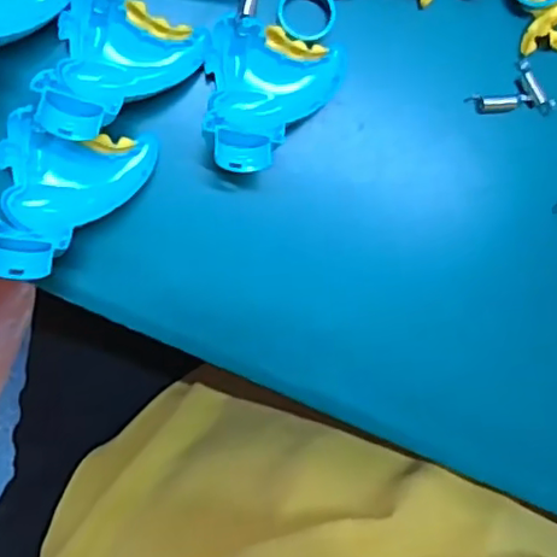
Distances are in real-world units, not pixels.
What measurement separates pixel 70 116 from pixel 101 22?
0.169 ft

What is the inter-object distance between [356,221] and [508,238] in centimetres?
7.0

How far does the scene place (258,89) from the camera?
293mm

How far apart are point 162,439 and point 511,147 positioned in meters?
0.235

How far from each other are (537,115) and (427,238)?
7.5 cm

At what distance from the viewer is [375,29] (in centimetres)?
29.8

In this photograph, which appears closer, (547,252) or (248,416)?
(547,252)

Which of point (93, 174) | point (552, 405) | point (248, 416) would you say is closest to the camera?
point (93, 174)

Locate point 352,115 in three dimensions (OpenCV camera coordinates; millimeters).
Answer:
(33, -72, 300)

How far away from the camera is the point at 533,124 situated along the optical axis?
30.7 centimetres

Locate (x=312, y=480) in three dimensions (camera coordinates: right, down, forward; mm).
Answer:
(16, 89, 327)

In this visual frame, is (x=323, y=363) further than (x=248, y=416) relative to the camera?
No

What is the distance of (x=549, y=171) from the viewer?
307 millimetres

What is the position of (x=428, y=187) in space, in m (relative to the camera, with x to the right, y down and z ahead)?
(0.068, -0.042, 0.310)

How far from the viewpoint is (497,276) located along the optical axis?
319mm

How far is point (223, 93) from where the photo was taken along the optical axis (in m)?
0.289

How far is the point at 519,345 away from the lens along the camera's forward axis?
1.062ft

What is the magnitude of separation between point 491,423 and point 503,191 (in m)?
0.107

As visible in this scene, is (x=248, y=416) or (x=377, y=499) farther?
(x=248, y=416)

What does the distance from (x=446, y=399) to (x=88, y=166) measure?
0.623 ft

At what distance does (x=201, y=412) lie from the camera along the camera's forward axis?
395mm

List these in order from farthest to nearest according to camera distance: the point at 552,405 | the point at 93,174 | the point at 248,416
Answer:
the point at 248,416, the point at 552,405, the point at 93,174

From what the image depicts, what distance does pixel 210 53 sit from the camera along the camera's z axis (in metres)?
0.288
